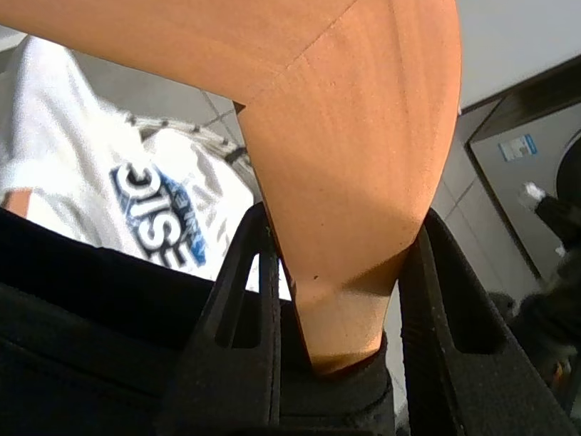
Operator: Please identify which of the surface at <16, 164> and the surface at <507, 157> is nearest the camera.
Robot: the surface at <16, 164>
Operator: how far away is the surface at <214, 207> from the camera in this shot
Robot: 59.0 cm
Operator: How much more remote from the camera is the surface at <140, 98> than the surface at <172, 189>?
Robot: 38.1 cm
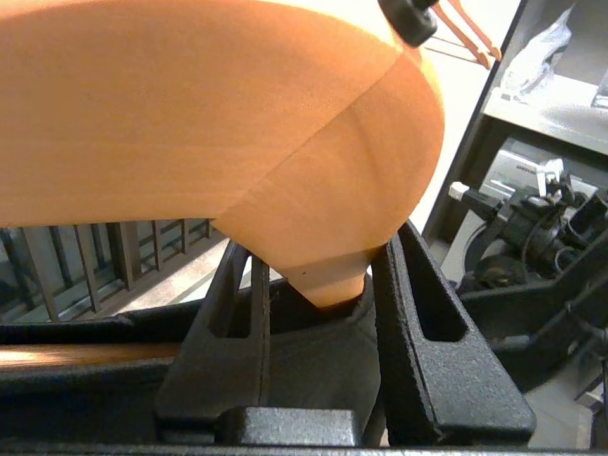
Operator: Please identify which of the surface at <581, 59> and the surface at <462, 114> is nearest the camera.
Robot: the surface at <462, 114>
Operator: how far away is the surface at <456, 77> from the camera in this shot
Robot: 137.1 cm
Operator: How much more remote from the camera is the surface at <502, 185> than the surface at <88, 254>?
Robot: 26.6 cm
